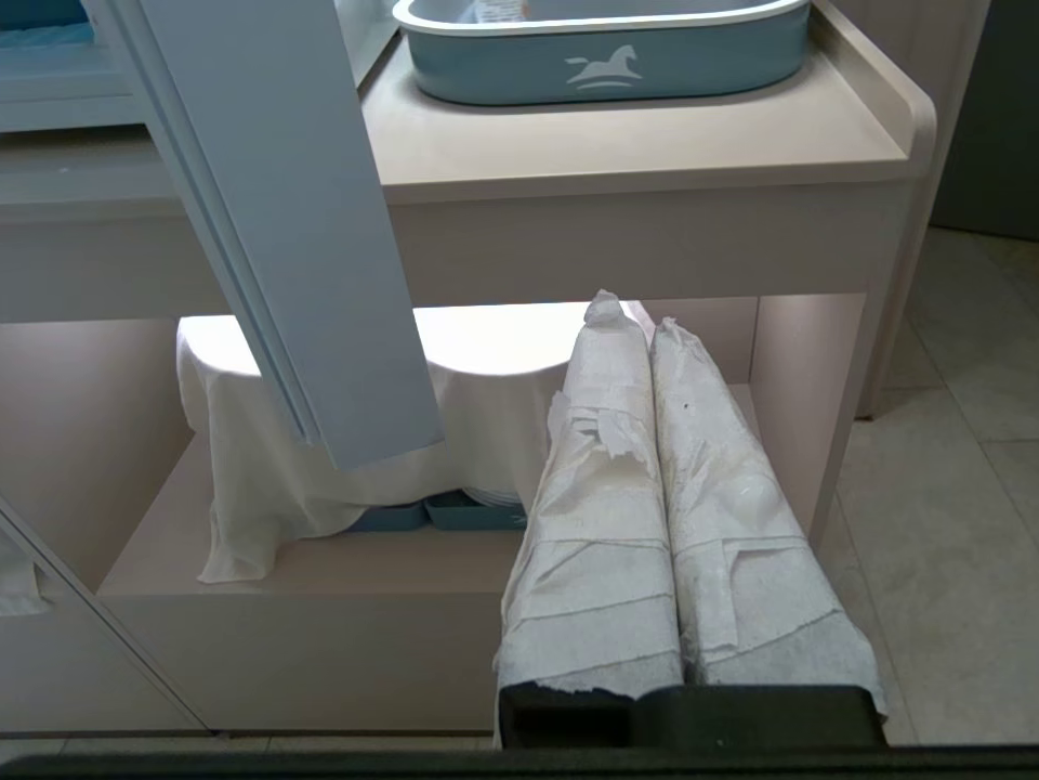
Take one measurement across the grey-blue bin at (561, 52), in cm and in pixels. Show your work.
Actual span ≈ 31.3 cm
Edges: (410, 52), (804, 52)
Apparent span = 804 - 410 = 394 px
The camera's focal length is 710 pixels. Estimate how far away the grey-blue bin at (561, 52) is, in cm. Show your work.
Distance from the camera = focal length * actual span / apparent span = 710 * 31.3 / 394 = 56.4 cm
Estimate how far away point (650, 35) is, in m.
0.517
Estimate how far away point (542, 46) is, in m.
0.525
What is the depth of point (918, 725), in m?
1.044
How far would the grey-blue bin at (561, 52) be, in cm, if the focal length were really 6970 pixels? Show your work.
Distance from the camera = focal length * actual span / apparent span = 6970 * 31.3 / 394 = 553.7 cm
